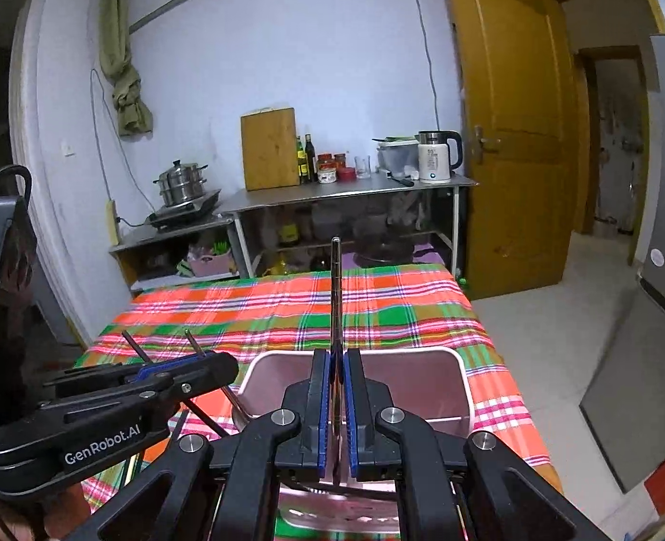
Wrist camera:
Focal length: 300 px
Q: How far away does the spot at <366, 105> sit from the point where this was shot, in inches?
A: Approx. 56.7 inches.
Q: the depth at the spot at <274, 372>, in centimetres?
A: Approx. 21.6 centimetres.
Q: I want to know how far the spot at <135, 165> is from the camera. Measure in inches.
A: Approx. 57.7 inches.
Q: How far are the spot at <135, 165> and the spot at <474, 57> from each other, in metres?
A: Approx. 1.974 metres.
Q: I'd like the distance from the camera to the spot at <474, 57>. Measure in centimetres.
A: Approx. 101.7 centimetres.
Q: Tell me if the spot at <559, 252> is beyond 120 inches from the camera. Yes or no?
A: No.
